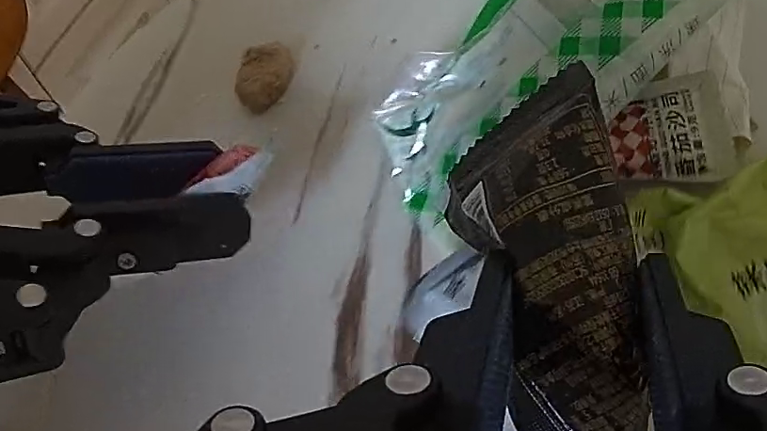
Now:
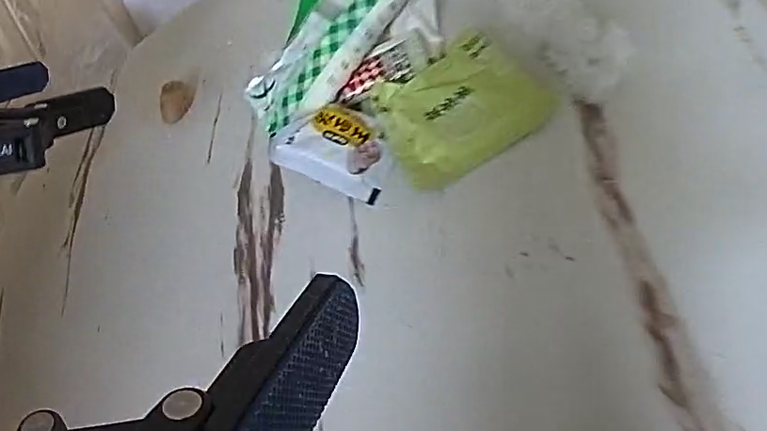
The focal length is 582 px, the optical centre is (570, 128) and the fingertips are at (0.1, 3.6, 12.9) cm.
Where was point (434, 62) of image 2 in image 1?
[747, 152]
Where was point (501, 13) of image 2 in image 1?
out of view
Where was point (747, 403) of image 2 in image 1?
out of view
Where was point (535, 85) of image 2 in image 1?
out of view
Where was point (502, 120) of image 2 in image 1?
out of view
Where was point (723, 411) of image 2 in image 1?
out of view
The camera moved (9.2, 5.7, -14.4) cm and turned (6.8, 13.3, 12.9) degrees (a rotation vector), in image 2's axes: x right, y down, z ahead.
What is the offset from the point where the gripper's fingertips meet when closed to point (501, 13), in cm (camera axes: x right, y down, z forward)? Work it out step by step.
Match in image 1: out of view, so can't triangulate
Estimated depth ~ 36.9 cm
Right of the camera ~ -4.5 cm
Down from the camera ~ -7.4 cm
Offset = (right, down, depth) - fingertips = (-4.5, -7.4, 36.9) - (0.1, 3.6, 12.9) = (-4.6, -11.0, 24.0) cm
Would closing now pinch that exact spot? no
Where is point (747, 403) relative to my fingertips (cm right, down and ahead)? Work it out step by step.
Match in image 1: out of view, so can't triangulate
Estimated depth ~ 17.9 cm
Right of the camera ~ 6.1 cm
Down from the camera ~ 9.5 cm
Offset = (right, down, depth) - fingertips = (6.1, 9.5, 17.9) - (0.1, 3.6, 12.9) = (6.0, 5.9, 5.0) cm
Would closing now pinch that exact spot? no
